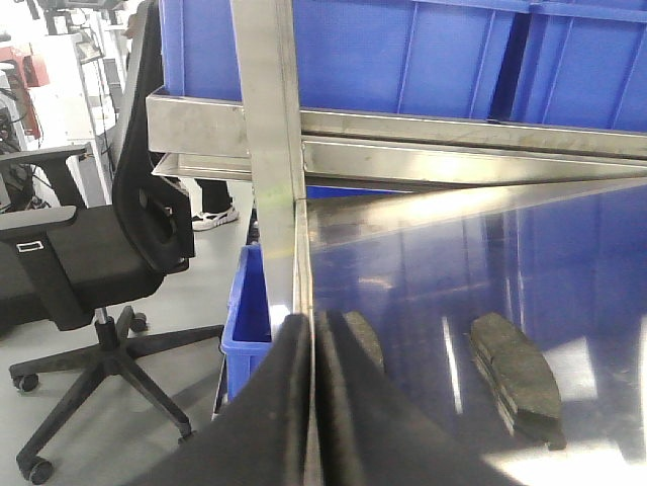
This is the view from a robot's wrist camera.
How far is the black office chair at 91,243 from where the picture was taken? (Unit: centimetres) ~118.0 centimetres.
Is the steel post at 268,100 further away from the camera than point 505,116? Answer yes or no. No.
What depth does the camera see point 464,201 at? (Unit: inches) ~22.9 inches.
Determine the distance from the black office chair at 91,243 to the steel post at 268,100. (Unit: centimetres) ~79.6 centimetres.
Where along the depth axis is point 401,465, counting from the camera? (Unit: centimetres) ~6.2 centimetres.
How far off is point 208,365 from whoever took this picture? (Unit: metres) ~1.534 metres.
